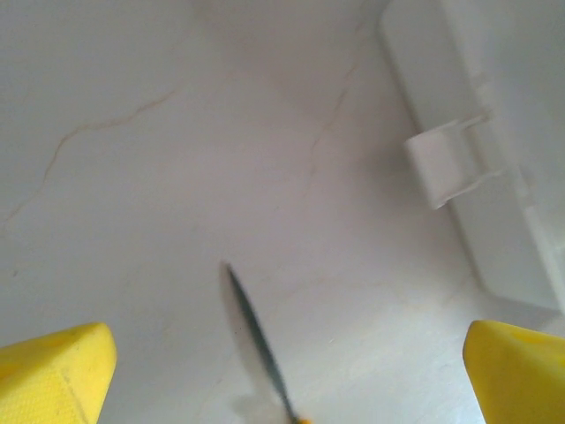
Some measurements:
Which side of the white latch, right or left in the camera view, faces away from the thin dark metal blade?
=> right
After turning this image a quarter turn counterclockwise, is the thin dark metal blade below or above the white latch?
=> below
